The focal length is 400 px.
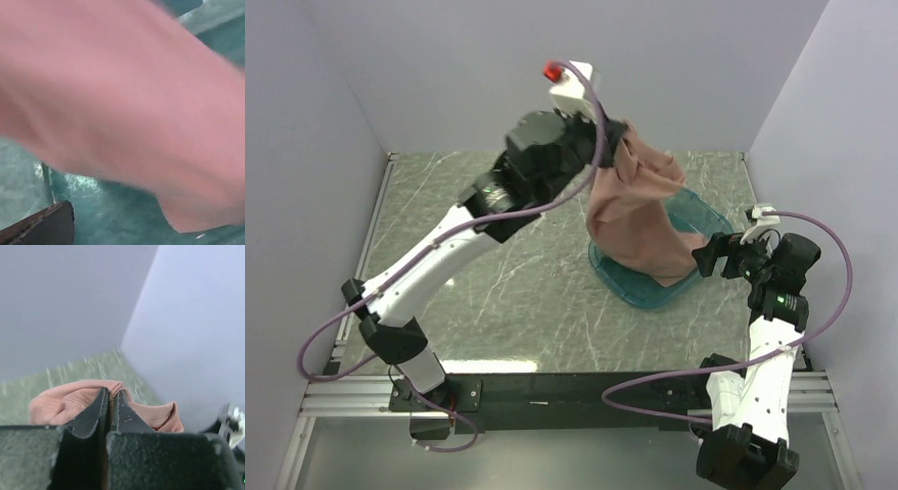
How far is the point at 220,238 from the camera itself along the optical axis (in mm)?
327

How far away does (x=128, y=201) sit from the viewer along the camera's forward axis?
370mm

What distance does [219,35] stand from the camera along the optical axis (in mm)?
401

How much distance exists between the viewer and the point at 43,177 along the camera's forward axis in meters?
0.41

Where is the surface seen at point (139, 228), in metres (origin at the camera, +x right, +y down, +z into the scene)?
(0.014, 0.094, 0.357)

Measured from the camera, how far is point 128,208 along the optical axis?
0.37 metres

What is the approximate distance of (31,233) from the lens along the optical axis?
0.12 meters

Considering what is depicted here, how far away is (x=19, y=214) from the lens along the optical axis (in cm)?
40.7

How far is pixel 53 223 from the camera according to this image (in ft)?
0.44

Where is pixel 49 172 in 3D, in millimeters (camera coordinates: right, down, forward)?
(-70, 50, 412)

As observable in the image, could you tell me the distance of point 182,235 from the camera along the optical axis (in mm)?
339

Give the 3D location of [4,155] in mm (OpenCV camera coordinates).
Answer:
(-118, 35, 439)
